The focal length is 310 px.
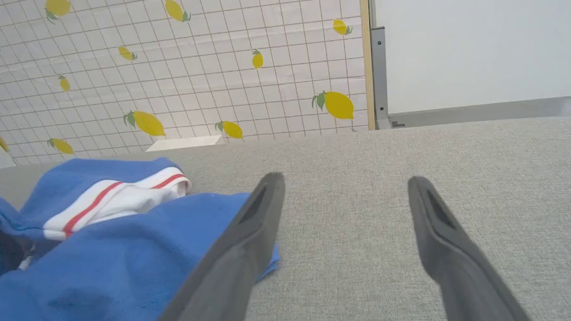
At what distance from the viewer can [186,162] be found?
0.41 metres

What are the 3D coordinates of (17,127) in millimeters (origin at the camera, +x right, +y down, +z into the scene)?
(-862, -109, 1127)

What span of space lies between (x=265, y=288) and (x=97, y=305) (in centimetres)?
9.4

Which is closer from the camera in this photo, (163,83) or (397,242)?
(397,242)

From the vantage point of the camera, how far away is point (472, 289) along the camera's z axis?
0.211 feet

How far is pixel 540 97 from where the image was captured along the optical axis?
3.039 feet

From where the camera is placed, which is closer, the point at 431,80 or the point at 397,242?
the point at 397,242

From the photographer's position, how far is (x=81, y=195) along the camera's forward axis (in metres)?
0.24

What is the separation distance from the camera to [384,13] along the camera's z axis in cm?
89.0

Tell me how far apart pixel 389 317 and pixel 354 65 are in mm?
739

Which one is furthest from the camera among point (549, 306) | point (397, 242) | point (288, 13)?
point (288, 13)

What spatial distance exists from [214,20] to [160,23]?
5.72 inches

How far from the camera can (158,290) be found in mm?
195

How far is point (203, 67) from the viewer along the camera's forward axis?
902 millimetres

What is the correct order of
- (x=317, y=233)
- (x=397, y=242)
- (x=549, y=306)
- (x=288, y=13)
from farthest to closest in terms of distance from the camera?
(x=288, y=13), (x=317, y=233), (x=397, y=242), (x=549, y=306)

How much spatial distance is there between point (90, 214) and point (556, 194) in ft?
1.16

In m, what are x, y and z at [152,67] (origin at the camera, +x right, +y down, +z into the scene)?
(-0.363, -0.260, 0.927)

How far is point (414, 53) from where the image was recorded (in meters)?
0.93

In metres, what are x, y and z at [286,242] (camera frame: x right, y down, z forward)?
(0.002, 0.064, 0.249)

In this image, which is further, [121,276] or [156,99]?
[156,99]

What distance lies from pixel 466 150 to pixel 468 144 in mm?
16

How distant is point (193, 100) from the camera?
96.3 centimetres

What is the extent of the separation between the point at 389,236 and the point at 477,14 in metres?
0.92
